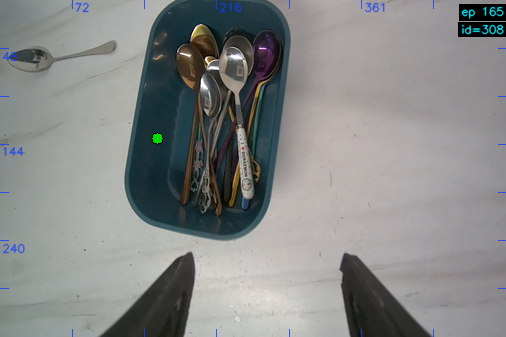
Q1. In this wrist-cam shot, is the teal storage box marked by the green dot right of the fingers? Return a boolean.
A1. false

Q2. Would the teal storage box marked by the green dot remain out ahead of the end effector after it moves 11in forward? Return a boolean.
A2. false

